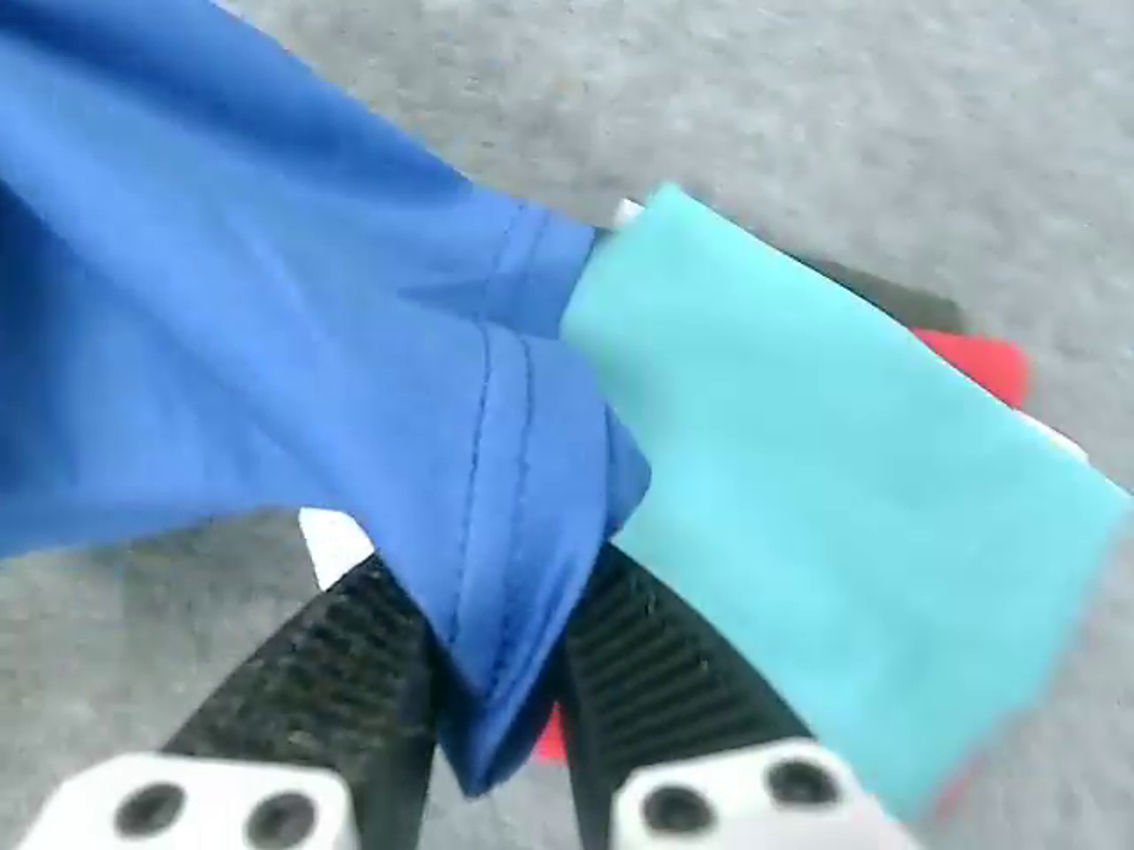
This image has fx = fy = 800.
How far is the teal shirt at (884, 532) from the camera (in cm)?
22.5
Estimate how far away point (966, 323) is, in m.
0.31
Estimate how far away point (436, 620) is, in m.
0.11
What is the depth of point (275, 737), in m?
0.08
